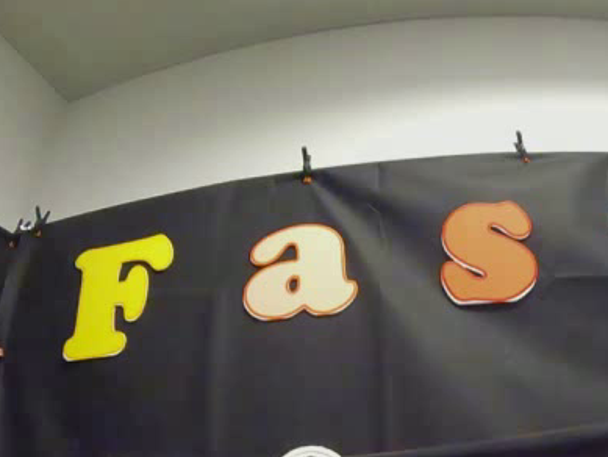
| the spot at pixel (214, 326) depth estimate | 943 mm |
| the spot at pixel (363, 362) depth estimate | 840 mm |
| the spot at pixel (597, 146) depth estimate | 1105 mm |
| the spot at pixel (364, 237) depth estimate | 1005 mm |
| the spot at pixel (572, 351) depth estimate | 762 mm |
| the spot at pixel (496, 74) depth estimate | 1721 mm |
